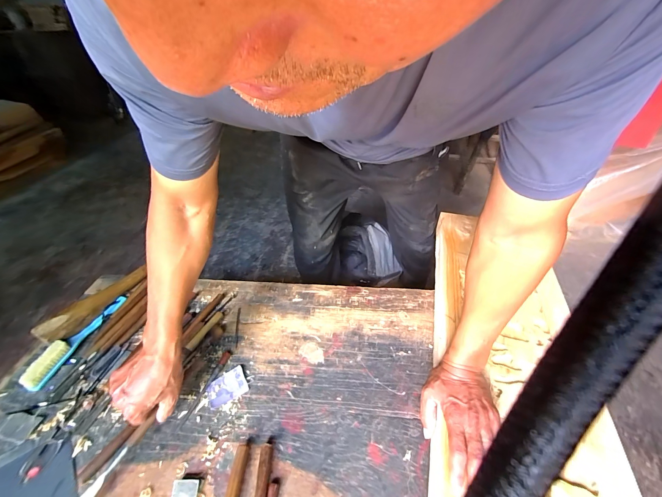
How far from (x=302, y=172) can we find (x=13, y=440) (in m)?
0.724

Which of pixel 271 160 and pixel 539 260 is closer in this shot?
pixel 539 260

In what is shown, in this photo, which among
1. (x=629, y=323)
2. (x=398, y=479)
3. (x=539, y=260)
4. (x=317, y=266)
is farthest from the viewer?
(x=629, y=323)

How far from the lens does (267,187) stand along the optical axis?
7.886 ft

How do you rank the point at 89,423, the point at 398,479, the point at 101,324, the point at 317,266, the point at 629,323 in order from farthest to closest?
1. the point at 629,323
2. the point at 317,266
3. the point at 101,324
4. the point at 89,423
5. the point at 398,479

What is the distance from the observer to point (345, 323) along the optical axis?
643 mm

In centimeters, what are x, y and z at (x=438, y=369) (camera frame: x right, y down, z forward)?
(17.9, 20.0, 46.3)

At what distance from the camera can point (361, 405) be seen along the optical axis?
1.687 ft

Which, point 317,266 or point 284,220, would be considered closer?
point 317,266

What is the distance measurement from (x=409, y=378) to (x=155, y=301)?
0.472 m

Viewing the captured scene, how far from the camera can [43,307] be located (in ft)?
4.594

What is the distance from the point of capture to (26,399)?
54.7 cm

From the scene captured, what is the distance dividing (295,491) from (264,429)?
0.345 ft

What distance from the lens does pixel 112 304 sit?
69.2 cm

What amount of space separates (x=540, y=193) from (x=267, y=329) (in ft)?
1.842

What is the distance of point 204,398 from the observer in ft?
1.735

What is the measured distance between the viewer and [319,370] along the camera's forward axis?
56.4 centimetres

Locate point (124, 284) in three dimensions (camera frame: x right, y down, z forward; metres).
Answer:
(-0.544, 0.096, 0.736)

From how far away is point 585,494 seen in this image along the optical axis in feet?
1.211

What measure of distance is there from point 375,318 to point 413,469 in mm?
283

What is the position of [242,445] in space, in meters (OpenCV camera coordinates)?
(-0.148, 0.329, 0.467)

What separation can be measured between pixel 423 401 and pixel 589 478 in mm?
230

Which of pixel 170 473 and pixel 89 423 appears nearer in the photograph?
pixel 170 473
